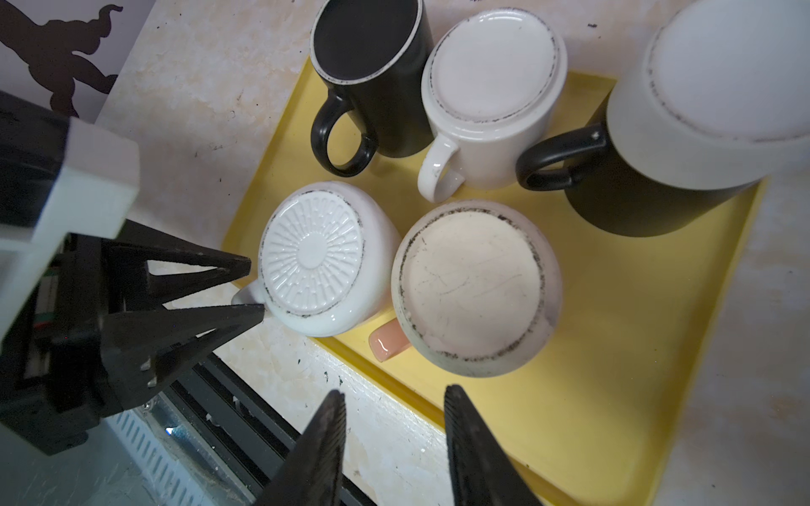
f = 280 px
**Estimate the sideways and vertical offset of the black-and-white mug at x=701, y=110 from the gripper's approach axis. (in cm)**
right 12.1cm / up 8.0cm

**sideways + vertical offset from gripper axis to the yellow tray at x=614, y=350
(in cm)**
right 14.6cm / down 5.6cm

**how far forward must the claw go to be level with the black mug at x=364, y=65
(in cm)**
14.1cm

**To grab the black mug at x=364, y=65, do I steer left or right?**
left

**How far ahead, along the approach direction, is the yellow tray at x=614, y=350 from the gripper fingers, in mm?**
71mm

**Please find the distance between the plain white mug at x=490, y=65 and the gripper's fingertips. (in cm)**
17.1cm

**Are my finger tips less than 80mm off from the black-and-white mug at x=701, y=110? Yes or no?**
no

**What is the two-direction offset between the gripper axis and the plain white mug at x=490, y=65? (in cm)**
right 5.9cm / up 9.8cm

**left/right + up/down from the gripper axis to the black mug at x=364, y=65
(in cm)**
left 1.5cm / up 9.9cm

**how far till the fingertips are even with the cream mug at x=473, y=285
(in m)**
0.048m

